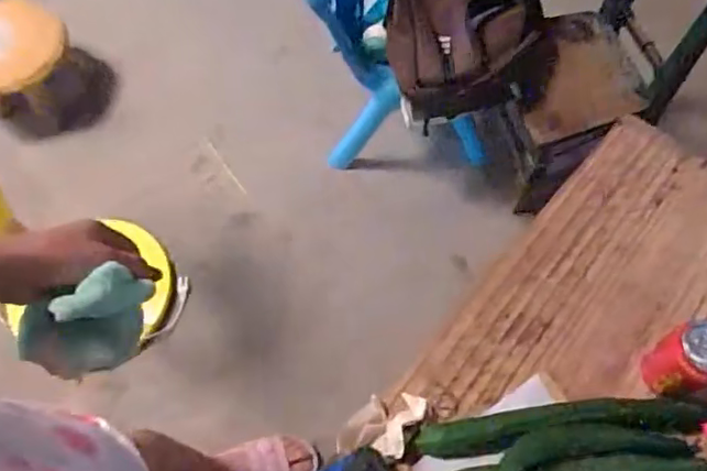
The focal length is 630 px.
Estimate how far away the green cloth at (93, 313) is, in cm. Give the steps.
Edge pixels: (20, 357), (155, 284)
Actual size ≈ 11.5 cm
Size in pixels = √((155 − 20)² + (357 − 284)²) = 153 px
Depth = focal length × actual size / size in pixels = 630 × 11.5 / 153 = 47.4 cm
